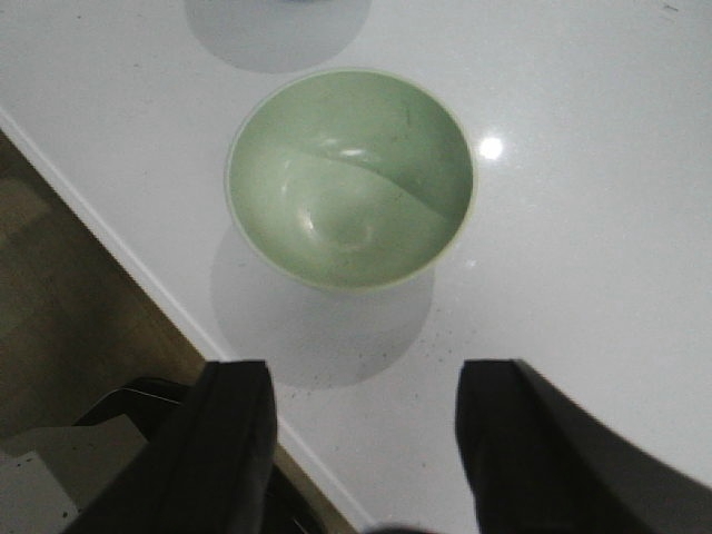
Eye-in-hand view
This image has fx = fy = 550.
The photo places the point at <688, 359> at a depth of 0.316 m.
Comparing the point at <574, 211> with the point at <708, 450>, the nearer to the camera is the point at <708, 450>.
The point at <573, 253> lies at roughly 0.338 m from the camera.
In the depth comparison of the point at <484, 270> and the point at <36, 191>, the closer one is the point at <484, 270>.
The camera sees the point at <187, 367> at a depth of 1.080 m.
